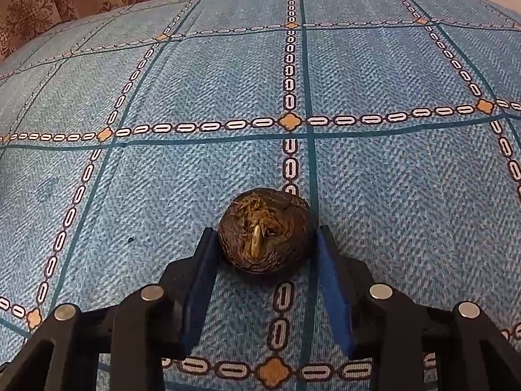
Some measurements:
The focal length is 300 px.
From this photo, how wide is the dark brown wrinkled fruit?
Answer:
3.6 centimetres
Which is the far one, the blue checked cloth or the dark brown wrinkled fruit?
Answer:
the blue checked cloth
